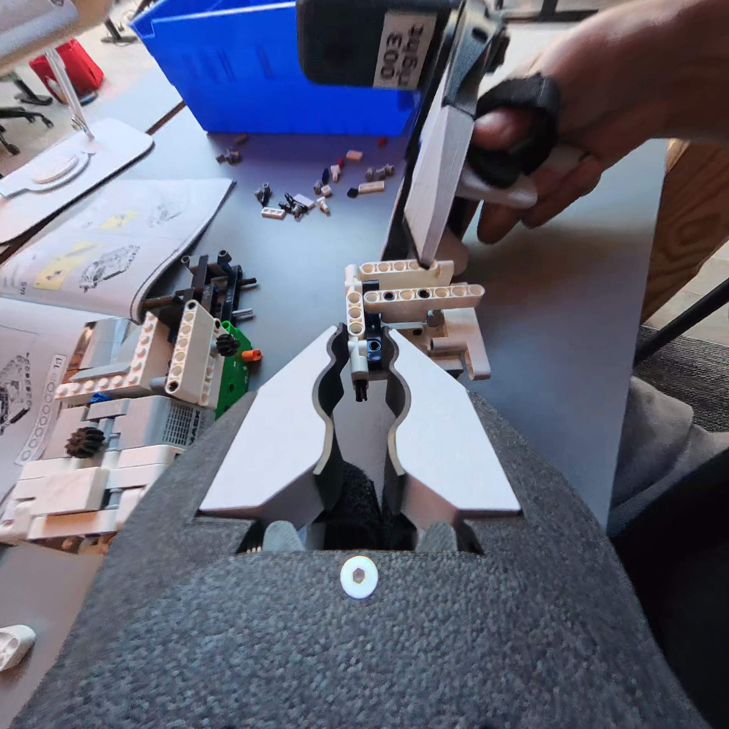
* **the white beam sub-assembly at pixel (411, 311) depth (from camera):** 14.5cm
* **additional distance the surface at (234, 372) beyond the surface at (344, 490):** 5.9cm
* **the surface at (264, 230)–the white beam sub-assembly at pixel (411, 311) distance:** 21.1cm
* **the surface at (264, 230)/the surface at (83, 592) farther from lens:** the surface at (264, 230)
